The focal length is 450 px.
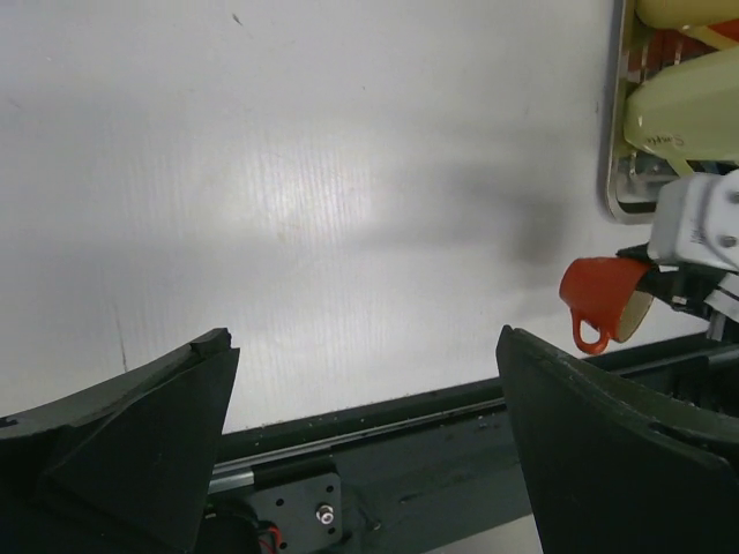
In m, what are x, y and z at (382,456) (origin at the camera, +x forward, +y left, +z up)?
(0.381, -0.008, -0.145)

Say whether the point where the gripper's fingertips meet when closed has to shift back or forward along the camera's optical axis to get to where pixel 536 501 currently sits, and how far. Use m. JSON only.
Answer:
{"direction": "back", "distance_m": 0.033}

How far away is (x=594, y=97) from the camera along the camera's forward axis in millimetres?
387

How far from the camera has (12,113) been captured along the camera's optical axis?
239mm

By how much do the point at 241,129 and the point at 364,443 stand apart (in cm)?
25.7

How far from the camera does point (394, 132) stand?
324mm

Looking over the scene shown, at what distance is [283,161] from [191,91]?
67mm

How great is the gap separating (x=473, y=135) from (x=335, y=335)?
18.6cm

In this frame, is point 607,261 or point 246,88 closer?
point 246,88

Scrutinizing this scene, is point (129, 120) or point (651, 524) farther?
point (129, 120)

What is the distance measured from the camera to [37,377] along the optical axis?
0.27m

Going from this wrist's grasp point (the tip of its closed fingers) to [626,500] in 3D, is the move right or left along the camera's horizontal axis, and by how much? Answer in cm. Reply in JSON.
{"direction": "right", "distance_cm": 4.4}

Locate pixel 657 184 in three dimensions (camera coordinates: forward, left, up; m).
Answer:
(0.434, -0.276, 0.097)

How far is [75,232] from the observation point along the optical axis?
0.857 feet

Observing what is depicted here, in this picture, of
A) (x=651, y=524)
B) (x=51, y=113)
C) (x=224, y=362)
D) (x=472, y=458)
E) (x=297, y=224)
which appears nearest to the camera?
(x=651, y=524)

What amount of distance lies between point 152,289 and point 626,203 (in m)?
0.41

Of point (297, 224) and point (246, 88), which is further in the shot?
point (297, 224)

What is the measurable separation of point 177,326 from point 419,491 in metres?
0.26

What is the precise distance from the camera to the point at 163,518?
9.7 cm

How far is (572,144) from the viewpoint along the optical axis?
15.28 inches

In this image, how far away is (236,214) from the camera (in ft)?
0.96

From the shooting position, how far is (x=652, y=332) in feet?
1.59

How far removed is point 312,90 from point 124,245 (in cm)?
15.4

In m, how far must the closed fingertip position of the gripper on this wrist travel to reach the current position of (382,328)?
0.20

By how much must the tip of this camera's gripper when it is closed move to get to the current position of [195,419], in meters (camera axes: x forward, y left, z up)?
(-0.035, 0.043, -0.017)

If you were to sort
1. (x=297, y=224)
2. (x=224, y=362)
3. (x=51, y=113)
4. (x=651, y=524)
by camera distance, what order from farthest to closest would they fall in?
1. (x=297, y=224)
2. (x=51, y=113)
3. (x=224, y=362)
4. (x=651, y=524)

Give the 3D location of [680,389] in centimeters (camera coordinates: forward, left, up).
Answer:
(52.5, -36.1, -12.3)
